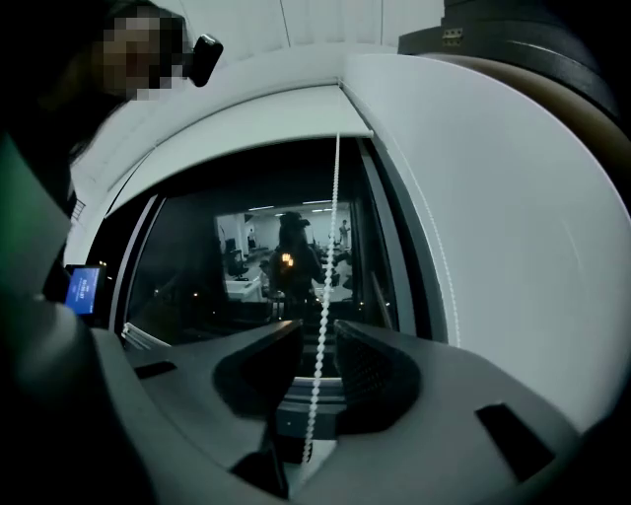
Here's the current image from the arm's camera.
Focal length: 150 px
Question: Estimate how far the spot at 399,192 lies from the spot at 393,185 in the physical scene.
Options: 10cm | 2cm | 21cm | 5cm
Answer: 2cm

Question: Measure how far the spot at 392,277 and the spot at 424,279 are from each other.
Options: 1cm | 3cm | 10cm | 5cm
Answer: 5cm

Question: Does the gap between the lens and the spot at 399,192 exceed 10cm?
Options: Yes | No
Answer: Yes

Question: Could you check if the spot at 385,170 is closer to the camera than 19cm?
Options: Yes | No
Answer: No

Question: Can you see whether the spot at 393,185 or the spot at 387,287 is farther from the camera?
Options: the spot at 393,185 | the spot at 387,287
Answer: the spot at 393,185

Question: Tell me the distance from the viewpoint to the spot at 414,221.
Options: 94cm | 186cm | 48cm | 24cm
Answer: 24cm

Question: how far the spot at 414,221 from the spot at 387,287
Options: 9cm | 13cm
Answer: 13cm

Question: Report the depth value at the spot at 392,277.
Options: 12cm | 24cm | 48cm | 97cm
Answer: 24cm

